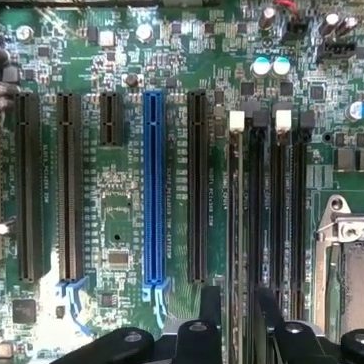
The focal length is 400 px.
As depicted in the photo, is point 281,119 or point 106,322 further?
point 106,322

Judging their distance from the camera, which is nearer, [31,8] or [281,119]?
[281,119]

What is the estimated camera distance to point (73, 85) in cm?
19.5

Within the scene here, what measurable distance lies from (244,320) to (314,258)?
46 mm

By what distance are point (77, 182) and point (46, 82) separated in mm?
52

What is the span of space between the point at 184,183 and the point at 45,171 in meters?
0.07

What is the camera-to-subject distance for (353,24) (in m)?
0.17

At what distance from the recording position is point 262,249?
0.19m

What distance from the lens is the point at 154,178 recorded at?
188 millimetres

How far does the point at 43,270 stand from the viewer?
7.85 inches

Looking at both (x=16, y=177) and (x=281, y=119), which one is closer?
(x=281, y=119)

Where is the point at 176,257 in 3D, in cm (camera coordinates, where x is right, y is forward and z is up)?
(-0.2, 19.5, -3.7)

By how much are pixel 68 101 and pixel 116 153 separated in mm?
33

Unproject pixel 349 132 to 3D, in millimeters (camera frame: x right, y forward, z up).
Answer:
(81, 185, 24)

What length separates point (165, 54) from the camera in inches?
7.51

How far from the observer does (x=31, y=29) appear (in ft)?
0.64

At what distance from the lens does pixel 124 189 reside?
0.20 m
